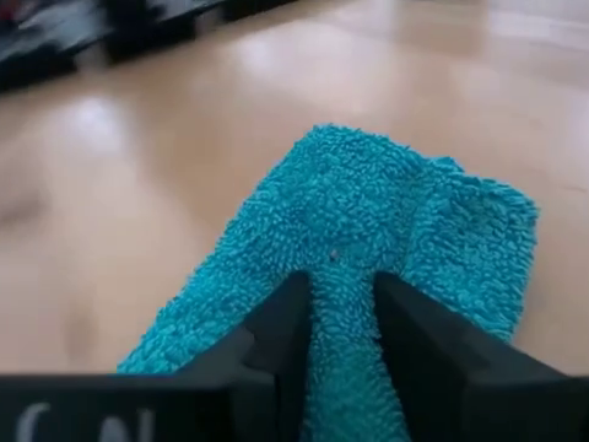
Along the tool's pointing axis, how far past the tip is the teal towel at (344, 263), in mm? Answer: Something like 9 mm.
